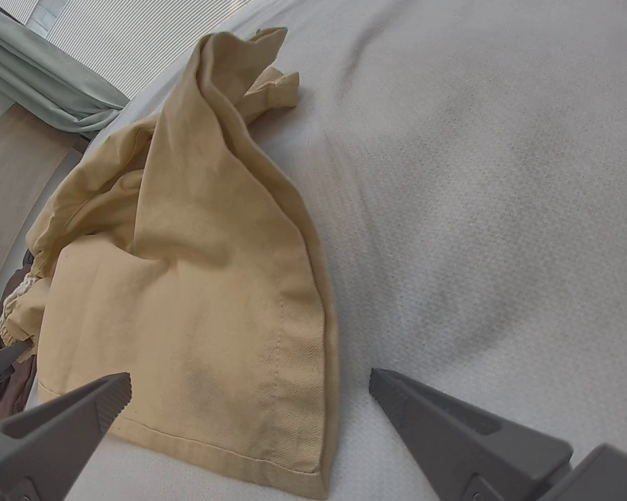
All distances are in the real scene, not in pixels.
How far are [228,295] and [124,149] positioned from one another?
0.144m

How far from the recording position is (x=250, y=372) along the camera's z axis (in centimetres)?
9.8

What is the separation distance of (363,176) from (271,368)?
0.091 m

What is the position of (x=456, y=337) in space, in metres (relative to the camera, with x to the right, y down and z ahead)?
(0.045, 0.026, 0.075)

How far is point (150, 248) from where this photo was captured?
161mm

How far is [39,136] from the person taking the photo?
68.3 cm

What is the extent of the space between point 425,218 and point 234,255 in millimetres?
88

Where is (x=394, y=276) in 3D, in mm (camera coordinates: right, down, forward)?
(29, 9, 92)

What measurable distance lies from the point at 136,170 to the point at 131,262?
0.075 m

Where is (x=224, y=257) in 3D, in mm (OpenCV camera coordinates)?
(-46, 4, 128)

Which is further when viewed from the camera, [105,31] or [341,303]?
[105,31]

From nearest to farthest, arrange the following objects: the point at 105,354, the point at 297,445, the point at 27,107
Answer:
1. the point at 297,445
2. the point at 105,354
3. the point at 27,107

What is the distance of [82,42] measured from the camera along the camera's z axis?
2.061 feet

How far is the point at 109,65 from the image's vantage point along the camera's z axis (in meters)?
0.770

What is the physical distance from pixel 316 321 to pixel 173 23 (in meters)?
1.308

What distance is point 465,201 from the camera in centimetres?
9.1

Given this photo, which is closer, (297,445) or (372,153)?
(297,445)

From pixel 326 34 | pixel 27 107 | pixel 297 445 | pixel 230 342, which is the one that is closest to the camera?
pixel 297 445

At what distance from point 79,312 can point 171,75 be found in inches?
30.35

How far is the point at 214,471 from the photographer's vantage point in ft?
0.270

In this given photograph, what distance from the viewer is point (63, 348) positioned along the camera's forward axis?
0.393 feet

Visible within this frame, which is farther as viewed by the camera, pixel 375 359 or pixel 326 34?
pixel 326 34

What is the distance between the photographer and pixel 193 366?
11.2cm
